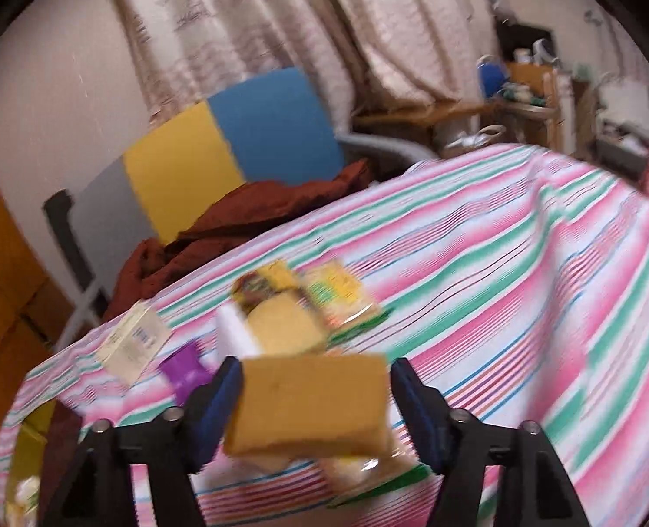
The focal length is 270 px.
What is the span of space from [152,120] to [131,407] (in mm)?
1136

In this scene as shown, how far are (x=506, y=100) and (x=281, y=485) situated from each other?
181.8 cm

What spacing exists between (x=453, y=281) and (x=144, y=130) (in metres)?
1.253

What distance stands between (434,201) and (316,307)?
23.7 cm

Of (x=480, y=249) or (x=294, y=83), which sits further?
(x=294, y=83)

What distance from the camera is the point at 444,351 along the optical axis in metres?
0.176

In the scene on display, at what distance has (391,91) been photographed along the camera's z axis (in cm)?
88.6

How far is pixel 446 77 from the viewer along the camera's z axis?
1.041 meters

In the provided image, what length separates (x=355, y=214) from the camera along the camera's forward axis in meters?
0.381

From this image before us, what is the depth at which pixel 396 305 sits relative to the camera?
229 mm

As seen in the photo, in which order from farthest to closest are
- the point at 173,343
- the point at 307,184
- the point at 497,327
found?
the point at 307,184 → the point at 173,343 → the point at 497,327

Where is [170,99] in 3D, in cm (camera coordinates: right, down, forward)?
(-62.2, -71.0, 82.4)

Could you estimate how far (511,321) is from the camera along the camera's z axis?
17.1 centimetres

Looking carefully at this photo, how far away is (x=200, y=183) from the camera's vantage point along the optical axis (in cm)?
82.7

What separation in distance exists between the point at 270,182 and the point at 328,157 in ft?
1.474

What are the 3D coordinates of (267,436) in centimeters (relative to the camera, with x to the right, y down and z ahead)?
(-2.3, 7.0, 9.0)

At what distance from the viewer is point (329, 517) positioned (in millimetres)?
103

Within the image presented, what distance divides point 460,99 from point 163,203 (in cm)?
137.7

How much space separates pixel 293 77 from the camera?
0.824 m

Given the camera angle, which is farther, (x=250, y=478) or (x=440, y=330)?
(x=440, y=330)

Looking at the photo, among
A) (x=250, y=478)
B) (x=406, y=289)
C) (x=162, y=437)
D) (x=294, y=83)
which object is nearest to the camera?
(x=162, y=437)

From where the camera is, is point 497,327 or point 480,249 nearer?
point 497,327

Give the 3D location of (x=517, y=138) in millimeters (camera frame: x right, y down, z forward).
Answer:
(1174, -797, 1187)
